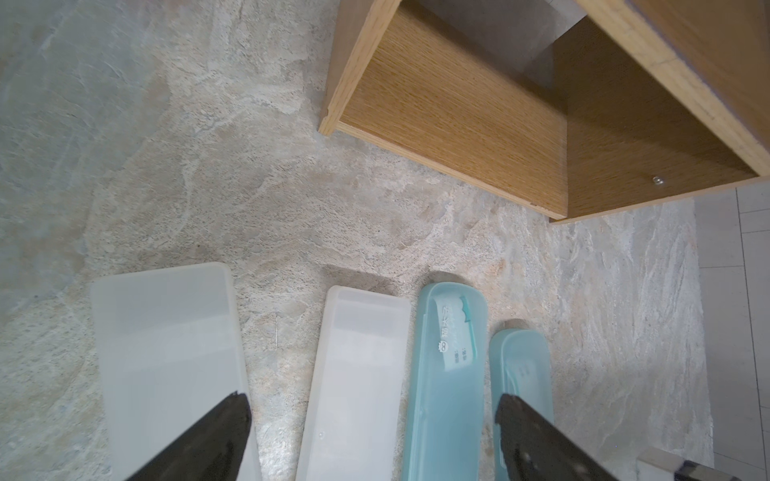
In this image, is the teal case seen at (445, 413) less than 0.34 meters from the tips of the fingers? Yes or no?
Yes
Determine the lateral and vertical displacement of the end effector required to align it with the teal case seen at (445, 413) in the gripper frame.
Right: 0.063 meters, down: 0.140 meters
